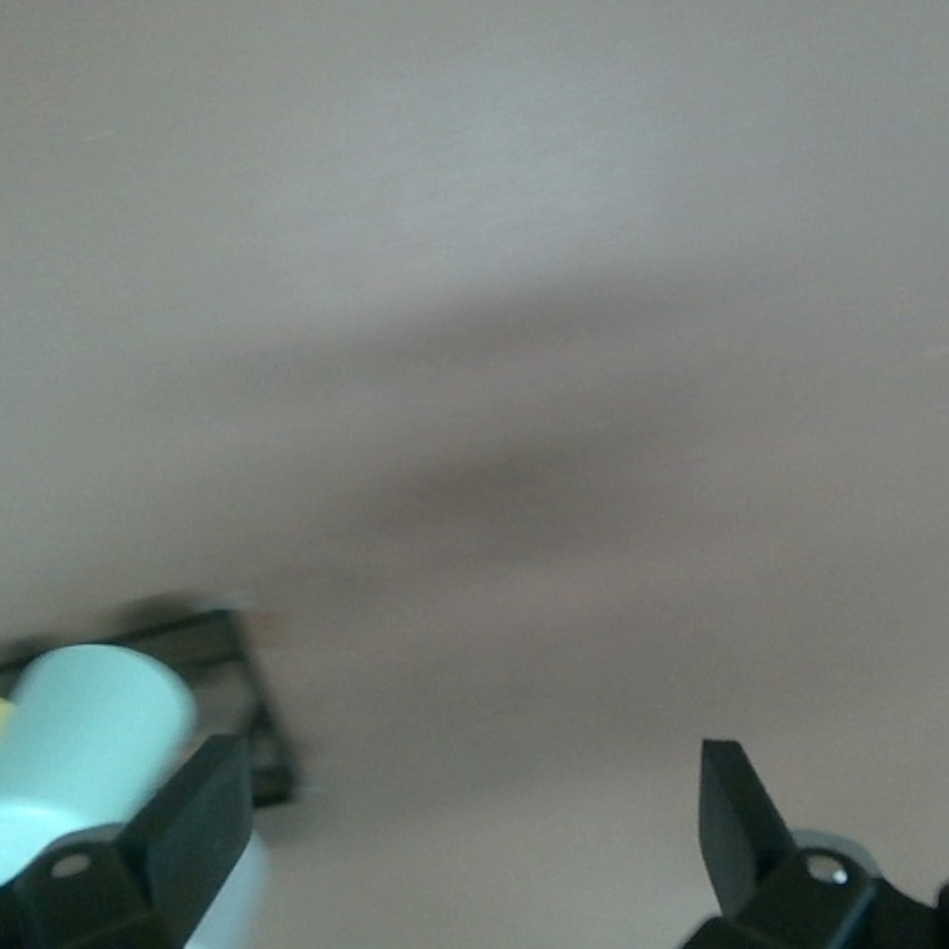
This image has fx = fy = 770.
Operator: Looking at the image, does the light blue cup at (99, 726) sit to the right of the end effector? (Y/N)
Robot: N
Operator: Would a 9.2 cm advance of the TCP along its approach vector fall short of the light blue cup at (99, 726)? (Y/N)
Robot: Y
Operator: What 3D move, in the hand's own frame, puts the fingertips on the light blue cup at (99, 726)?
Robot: left 17.7 cm, down 6.8 cm and forward 16.2 cm
